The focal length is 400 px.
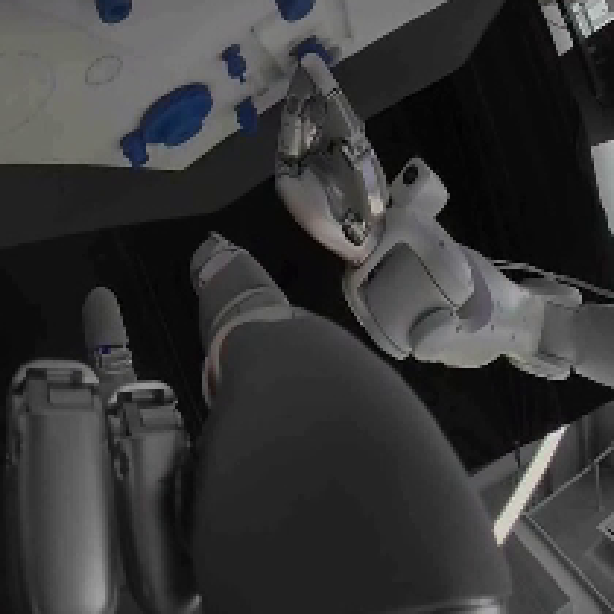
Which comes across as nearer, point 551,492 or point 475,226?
point 475,226

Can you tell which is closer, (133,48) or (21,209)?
(133,48)

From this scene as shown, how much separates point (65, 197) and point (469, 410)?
4.756 ft

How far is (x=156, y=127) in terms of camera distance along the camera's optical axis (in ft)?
0.898

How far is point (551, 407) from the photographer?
141.3 centimetres

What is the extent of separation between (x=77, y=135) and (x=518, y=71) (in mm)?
1701

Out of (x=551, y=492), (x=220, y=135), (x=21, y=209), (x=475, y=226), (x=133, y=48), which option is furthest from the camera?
(x=551, y=492)

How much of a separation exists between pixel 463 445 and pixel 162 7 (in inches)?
61.22

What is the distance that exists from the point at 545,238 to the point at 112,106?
5.675 feet

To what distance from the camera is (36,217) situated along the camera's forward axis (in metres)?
0.315

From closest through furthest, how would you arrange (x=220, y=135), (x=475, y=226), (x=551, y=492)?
(x=220, y=135), (x=475, y=226), (x=551, y=492)

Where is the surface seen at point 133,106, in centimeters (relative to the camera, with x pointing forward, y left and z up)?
(25.1, 11.9, 11.9)

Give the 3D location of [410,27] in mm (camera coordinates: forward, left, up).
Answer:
(406, -127, 249)

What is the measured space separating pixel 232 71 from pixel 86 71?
110 millimetres

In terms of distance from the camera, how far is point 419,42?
18.41 inches

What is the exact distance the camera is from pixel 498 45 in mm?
1400

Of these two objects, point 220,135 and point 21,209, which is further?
point 220,135

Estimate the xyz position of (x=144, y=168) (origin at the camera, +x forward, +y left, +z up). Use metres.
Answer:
(0.384, 0.168, 0.122)

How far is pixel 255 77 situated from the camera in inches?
12.74

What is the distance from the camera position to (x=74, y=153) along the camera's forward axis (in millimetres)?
252

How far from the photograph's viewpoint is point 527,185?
4.898ft

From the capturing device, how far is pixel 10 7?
4.32 inches

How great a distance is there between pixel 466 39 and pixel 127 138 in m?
0.520
